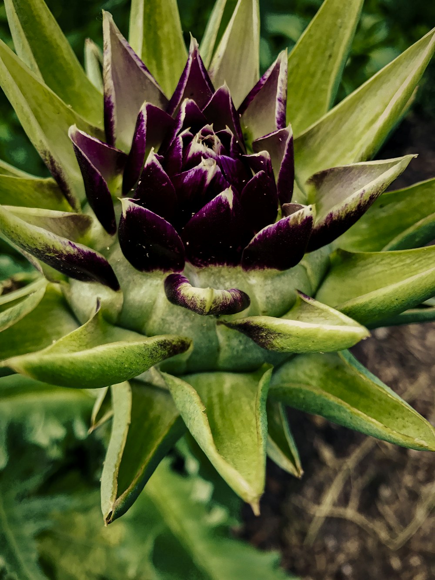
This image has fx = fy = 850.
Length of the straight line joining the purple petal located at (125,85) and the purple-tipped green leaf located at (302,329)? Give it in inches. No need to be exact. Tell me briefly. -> That's roughly 4 in.
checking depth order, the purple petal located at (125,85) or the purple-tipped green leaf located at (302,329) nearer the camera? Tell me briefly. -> the purple-tipped green leaf
